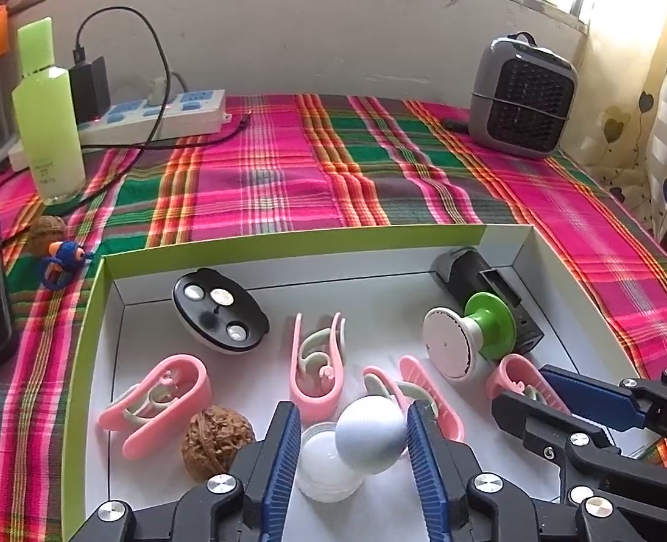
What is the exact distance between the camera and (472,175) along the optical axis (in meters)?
0.33

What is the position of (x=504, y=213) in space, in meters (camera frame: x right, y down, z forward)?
(0.136, -0.050, 0.279)

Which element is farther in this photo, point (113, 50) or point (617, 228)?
point (113, 50)

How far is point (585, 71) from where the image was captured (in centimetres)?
51.3

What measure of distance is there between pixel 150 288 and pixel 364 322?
110mm

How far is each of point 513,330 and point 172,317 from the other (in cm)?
16.3

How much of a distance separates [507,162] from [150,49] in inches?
19.21

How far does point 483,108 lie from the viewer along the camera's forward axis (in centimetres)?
35.3

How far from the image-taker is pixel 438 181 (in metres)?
0.31

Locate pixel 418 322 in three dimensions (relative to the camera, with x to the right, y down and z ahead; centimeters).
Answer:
(4.4, 2.6, 18.8)

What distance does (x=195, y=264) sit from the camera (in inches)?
6.81

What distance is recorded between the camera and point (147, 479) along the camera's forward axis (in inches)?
4.58

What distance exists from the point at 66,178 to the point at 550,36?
2.404 feet

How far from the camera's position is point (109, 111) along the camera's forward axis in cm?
33.4

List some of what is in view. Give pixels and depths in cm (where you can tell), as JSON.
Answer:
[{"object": "small blue toy", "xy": [63, 258], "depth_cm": 18.1}, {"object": "green bottle", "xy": [47, 115]}, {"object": "walnut", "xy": [216, 443], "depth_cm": 11.1}, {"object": "black oval disc", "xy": [220, 308], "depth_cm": 16.0}, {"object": "power strip", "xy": [158, 115], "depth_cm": 32.0}, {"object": "grey heater", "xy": [526, 92], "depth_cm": 33.1}]

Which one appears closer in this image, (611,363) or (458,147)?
(611,363)

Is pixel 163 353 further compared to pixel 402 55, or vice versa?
pixel 402 55

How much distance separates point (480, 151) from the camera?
1.232ft
